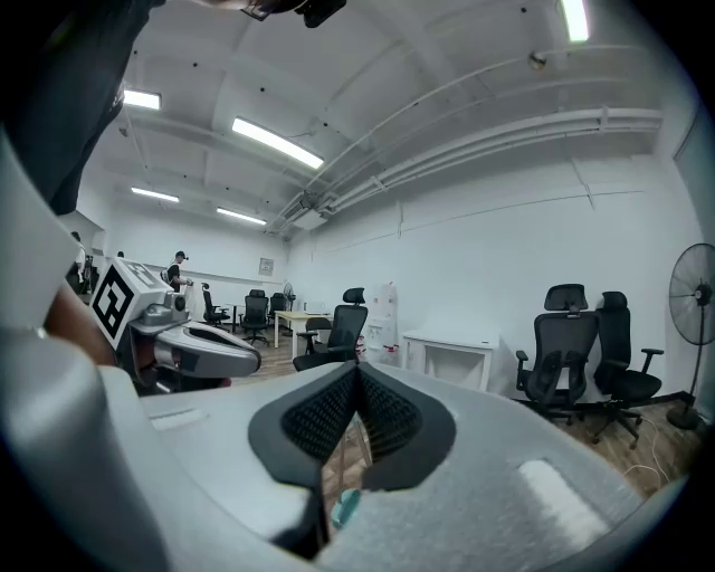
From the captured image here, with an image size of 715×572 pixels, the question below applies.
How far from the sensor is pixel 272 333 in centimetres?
384.0

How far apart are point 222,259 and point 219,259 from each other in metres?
0.093

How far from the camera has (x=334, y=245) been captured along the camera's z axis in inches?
136.75

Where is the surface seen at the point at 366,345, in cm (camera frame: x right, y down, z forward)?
(14.0, 86.4, 219.0)

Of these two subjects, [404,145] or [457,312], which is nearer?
[457,312]

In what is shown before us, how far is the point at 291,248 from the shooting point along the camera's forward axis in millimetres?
5252

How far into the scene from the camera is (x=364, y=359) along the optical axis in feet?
5.746

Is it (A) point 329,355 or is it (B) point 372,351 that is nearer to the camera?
(A) point 329,355

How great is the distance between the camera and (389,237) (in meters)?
2.475

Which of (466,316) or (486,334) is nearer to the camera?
(486,334)

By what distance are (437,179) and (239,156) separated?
118.80 inches

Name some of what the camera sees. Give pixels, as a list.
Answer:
- dustpan [348,506]

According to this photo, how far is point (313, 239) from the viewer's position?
4201 millimetres

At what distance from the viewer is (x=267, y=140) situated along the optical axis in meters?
1.397

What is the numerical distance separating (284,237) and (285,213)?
5.715 feet

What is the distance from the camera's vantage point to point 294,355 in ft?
7.756

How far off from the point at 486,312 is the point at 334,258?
108.53 inches

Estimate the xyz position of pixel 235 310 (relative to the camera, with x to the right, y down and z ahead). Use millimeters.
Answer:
(-3008, 698, 3623)
